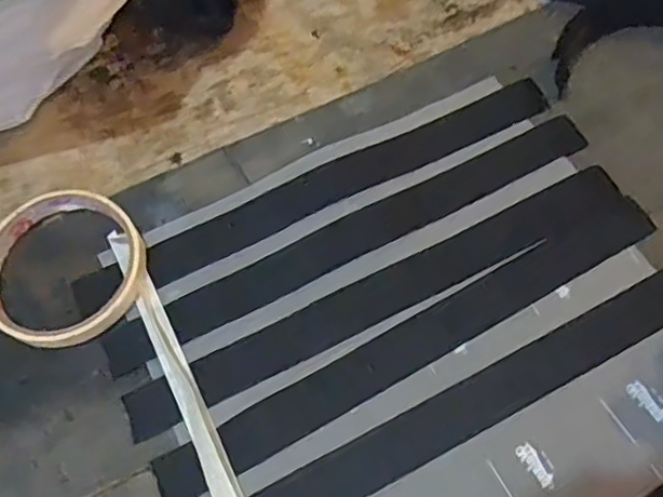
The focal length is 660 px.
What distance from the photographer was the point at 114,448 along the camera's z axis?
319 millimetres

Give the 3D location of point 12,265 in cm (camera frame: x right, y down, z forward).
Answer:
(-17.5, 0.9, 36.2)

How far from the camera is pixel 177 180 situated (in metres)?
0.383

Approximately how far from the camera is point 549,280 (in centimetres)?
34.4

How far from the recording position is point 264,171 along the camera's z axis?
15.07 inches

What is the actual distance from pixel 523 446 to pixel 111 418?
0.199 m

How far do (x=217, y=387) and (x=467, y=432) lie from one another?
12.4 centimetres

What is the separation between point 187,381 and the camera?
0.330m

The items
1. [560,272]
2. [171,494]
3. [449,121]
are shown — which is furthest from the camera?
[449,121]

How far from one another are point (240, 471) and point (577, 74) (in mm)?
303

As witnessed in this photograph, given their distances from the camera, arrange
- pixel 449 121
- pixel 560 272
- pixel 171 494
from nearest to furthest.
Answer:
pixel 171 494 → pixel 560 272 → pixel 449 121

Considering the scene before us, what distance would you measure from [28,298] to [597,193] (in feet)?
1.036

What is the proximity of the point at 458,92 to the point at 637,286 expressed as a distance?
154 mm

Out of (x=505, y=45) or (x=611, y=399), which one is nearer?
(x=611, y=399)

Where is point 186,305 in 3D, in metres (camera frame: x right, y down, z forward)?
(-0.077, 0.030, 0.350)

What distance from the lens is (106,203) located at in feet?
1.191

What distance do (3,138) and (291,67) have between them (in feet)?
0.591

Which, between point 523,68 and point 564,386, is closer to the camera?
point 564,386

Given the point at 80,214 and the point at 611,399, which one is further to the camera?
the point at 80,214

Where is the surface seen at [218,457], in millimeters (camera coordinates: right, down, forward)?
(-53, 98, 308)

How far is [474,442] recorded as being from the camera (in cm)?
31.2

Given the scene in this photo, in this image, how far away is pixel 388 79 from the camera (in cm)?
41.1

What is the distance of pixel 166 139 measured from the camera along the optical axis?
0.399 metres
